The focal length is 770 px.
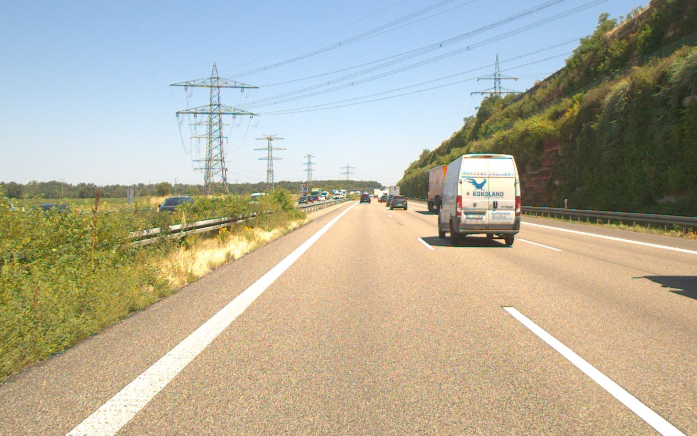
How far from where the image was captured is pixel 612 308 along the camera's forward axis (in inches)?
413

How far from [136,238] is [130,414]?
8.40 m

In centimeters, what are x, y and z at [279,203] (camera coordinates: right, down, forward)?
(-351, -71, 3959)

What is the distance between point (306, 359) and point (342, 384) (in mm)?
1021

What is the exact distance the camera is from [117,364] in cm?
694

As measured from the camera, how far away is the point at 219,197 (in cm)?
2402

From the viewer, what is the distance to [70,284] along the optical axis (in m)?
9.17

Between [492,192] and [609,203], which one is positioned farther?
[609,203]

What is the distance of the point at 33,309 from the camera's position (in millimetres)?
7692

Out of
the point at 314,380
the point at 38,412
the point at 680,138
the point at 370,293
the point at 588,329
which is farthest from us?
the point at 680,138

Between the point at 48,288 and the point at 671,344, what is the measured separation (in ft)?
22.5

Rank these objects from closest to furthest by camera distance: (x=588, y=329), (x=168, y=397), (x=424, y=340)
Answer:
(x=168, y=397), (x=424, y=340), (x=588, y=329)

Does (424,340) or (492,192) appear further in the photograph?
(492,192)

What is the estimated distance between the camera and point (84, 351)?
7433 mm

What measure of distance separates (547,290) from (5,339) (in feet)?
27.4

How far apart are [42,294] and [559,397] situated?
5.15 m

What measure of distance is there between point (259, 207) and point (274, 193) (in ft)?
26.6

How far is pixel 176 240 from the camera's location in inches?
714

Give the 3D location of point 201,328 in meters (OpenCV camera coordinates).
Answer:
(-1.65, 1.18, 8.78)

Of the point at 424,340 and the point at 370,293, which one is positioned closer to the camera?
the point at 424,340

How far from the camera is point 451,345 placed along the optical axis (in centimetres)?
785

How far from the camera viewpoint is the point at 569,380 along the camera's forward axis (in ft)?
20.8

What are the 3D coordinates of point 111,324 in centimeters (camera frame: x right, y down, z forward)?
(-268, 115, 892)
